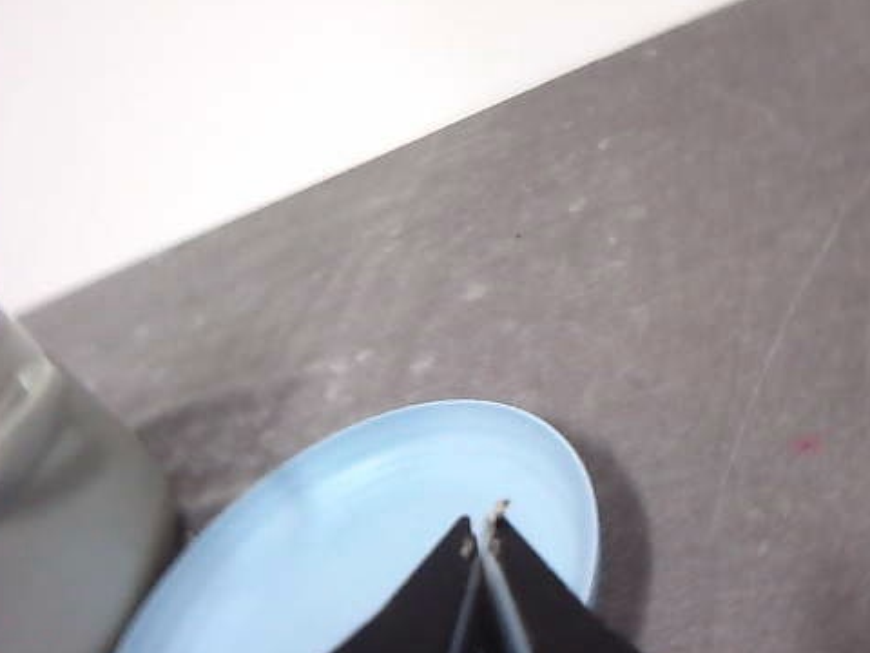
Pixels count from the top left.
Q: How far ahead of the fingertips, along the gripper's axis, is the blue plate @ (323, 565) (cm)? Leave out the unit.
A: 17.7
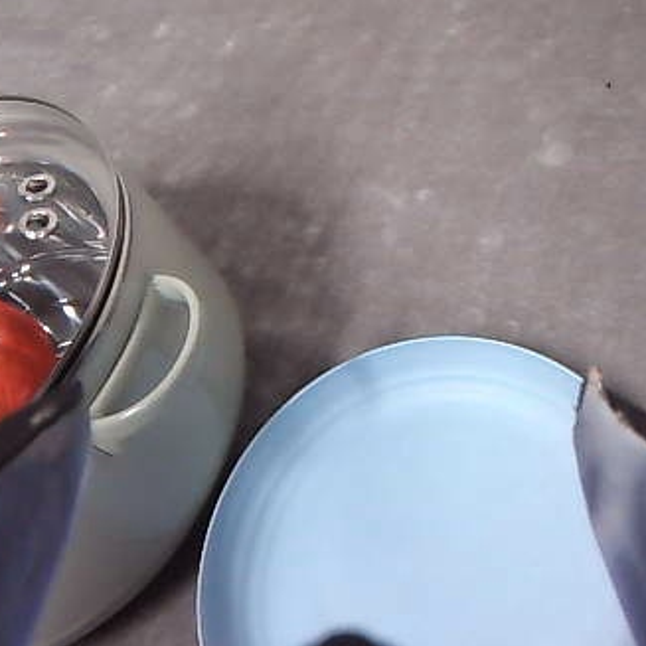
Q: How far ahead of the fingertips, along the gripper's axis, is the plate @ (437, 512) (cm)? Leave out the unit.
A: 20.5
